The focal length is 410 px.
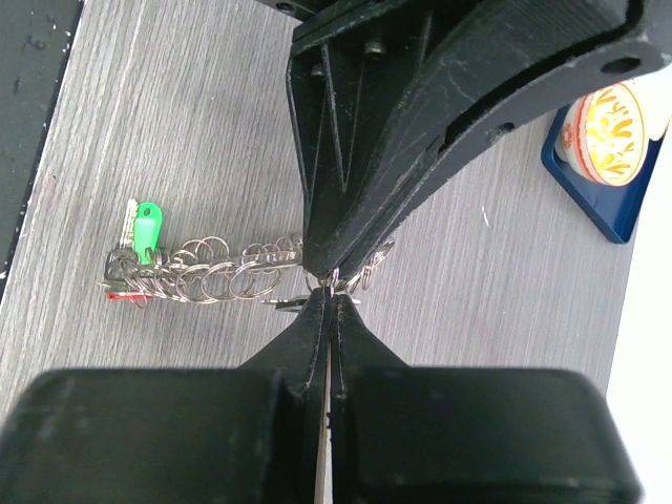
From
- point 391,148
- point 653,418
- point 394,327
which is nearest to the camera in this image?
point 391,148

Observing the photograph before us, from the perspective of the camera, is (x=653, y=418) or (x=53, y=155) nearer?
(x=53, y=155)

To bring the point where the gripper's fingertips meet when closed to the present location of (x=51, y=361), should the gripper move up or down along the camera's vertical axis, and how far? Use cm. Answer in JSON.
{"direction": "down", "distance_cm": 4.7}

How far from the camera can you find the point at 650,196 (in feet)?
1.98

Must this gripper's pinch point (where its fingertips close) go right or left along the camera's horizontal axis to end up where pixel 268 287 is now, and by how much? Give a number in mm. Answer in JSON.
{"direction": "left", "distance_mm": 48}

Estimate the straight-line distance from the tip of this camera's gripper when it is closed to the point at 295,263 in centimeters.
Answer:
15.4

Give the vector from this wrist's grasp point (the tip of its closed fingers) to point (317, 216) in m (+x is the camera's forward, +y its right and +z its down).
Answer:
(0.003, -0.005, -0.031)

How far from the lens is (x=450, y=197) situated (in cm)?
39.9

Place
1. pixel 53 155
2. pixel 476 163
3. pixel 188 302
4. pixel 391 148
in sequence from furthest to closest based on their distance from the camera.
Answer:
pixel 476 163, pixel 188 302, pixel 53 155, pixel 391 148

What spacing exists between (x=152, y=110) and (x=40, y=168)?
0.07 m

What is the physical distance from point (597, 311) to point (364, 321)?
0.38 metres

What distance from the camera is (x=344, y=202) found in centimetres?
13.8

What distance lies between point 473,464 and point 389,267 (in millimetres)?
338

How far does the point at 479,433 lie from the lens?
0.102 feet

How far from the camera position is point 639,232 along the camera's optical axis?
0.60 metres

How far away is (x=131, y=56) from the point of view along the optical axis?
252 mm

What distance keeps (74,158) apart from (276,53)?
0.15m

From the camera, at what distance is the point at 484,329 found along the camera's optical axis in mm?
437

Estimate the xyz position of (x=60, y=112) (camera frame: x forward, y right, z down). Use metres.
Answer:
(0.235, -0.160, -0.080)

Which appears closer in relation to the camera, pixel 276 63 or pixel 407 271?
pixel 276 63

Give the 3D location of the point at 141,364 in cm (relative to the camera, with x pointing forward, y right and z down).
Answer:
(26.7, -12.8, 7.4)

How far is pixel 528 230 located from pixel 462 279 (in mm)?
116

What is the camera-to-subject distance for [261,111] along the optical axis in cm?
29.6

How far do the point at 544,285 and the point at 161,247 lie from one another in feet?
1.39

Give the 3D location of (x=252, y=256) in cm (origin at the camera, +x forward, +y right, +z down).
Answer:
(29.3, -6.0, 0.4)

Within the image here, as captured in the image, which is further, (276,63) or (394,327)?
(394,327)

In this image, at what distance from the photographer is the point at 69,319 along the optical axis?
245mm
